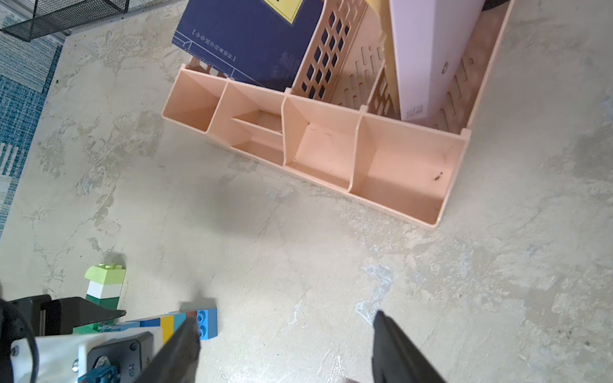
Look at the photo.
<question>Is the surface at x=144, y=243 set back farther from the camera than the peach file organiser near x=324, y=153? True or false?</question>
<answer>true</answer>
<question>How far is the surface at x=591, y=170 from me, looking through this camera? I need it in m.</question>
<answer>It's 0.275 m away.</answer>
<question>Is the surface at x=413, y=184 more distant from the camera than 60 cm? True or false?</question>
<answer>false</answer>
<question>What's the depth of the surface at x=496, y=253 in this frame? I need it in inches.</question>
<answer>Around 11.3 in.</answer>
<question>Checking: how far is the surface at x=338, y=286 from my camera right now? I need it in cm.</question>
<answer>32.6 cm from the camera.</answer>
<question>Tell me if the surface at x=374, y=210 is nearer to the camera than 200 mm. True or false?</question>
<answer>false</answer>
